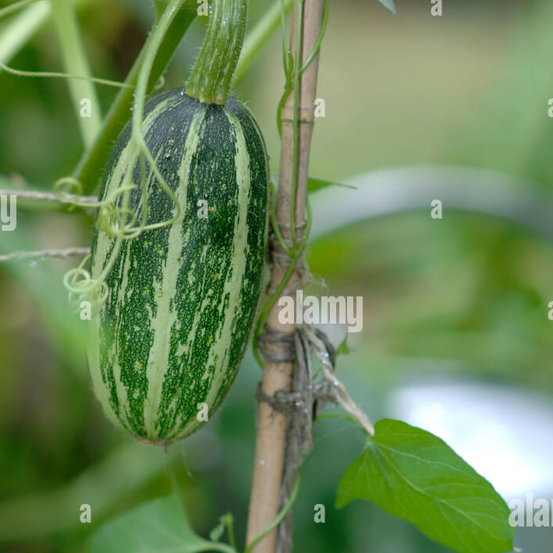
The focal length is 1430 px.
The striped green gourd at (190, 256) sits 54.1 centimetres from the camera.
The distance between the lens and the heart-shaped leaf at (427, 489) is 56.8 centimetres.
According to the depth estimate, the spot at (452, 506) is 56.6 centimetres from the camera.
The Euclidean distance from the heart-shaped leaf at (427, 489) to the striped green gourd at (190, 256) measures 13.2 centimetres.
